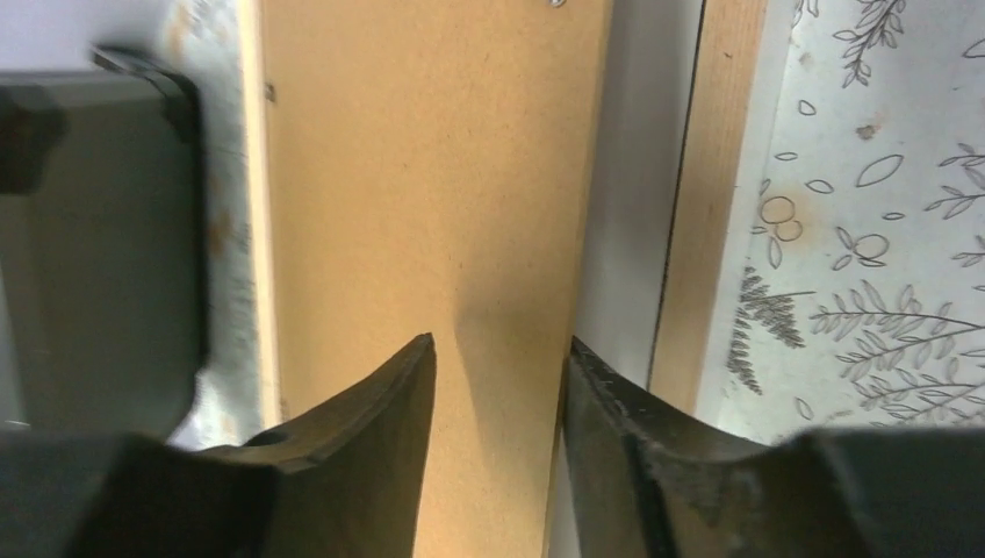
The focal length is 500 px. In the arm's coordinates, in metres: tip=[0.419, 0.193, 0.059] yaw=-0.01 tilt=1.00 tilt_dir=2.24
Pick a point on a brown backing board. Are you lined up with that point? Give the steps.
Brown backing board: pixel (712, 87)
Going straight down, the gripper lands at: (598, 316)
Error right in the picture ≈ 0.038 m
Error up in the picture ≈ 0.074 m
Picture right, in the arm's axes = (cos(yaw), sin(yaw)) = (cos(-0.01), sin(-0.01)) = (1.000, -0.010)
Picture up, in the arm's axes = (-sin(yaw), cos(yaw)) = (0.010, 1.000)
Move = error right × picture right + error up × picture up = 0.038 × (1.000, -0.010) + 0.074 × (0.010, 1.000) = (0.039, 0.074) m
Goal = tip + move = (0.419, 0.193) + (0.039, 0.074) = (0.458, 0.267) m
Distance to move = √(0.039² + 0.074²) = 0.084 m
Lined up (within 0.02 m)? 0.084 ≥ 0.02, so no
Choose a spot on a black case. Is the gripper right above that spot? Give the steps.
Black case: pixel (100, 136)
Going straight down, the gripper lands at: (598, 316)
Error right in the picture ≈ -0.303 m
Error up in the picture ≈ 0.085 m
Picture right, in the arm's axes = (cos(yaw), sin(yaw)) = (cos(-0.01), sin(-0.01)) = (1.000, -0.010)
Picture up, in the arm's axes = (-sin(yaw), cos(yaw)) = (0.010, 1.000)
Move = error right × picture right + error up × picture up = -0.303 × (1.000, -0.010) + 0.085 × (0.010, 1.000) = (-0.302, 0.088) m
Goal = tip + move = (0.419, 0.193) + (-0.302, 0.088) = (0.117, 0.281) m
Distance to move = √((-0.302)² + 0.088²) = 0.315 m
Lined up (within 0.02 m)? 0.315 ≥ 0.02, so no
